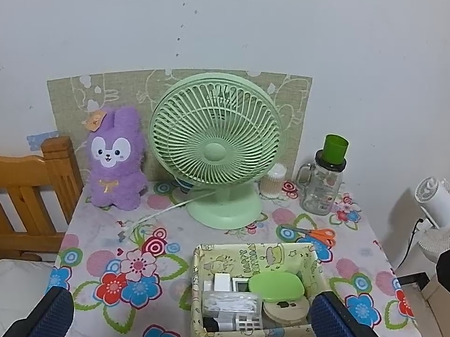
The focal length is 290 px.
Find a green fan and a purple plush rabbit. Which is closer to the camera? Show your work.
Green fan: pixel (214, 132), depth: about 40.6 cm
Purple plush rabbit: pixel (118, 178), depth: about 59.6 cm
Depths: 40.6 < 59.6
Closer: green fan
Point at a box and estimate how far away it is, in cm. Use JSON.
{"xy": [242, 259], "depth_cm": 45.0}
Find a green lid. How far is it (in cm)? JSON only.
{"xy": [335, 145], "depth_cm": 51.6}
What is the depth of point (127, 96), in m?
0.579
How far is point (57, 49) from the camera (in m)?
0.493
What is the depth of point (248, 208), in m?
0.621
